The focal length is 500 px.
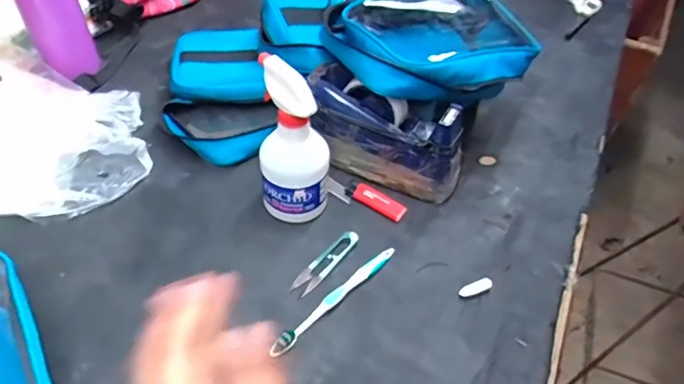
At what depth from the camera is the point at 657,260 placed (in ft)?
5.12

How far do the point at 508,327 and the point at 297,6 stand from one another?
20.36 inches

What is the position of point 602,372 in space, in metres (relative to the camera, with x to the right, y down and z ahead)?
(0.663, 0.460, 1.272)

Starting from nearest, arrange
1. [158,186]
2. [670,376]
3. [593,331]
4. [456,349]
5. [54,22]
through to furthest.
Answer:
[456,349] < [158,186] < [54,22] < [670,376] < [593,331]

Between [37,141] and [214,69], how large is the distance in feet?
0.81

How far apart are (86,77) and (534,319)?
692 millimetres

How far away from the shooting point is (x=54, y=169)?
63.4cm

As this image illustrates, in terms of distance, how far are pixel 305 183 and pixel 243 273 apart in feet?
0.40

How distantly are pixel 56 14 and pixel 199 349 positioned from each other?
2.037ft

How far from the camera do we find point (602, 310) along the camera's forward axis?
1.50m

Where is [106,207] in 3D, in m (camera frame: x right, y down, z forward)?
(-0.282, 0.019, 0.600)

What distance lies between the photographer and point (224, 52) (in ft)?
2.47

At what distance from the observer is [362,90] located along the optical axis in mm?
601

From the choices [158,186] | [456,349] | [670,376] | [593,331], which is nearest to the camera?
[456,349]

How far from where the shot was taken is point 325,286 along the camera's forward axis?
54.2 centimetres

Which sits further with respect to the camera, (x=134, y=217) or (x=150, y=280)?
(x=134, y=217)

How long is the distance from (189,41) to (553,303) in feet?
2.05

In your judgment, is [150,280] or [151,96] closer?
[150,280]

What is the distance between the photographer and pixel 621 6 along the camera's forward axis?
1.01 meters

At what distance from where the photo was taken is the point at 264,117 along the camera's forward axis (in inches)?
28.39

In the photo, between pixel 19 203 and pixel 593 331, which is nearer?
pixel 19 203

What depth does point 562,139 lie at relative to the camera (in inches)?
28.52

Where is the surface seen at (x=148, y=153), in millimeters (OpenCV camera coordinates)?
(-250, -49, 645)
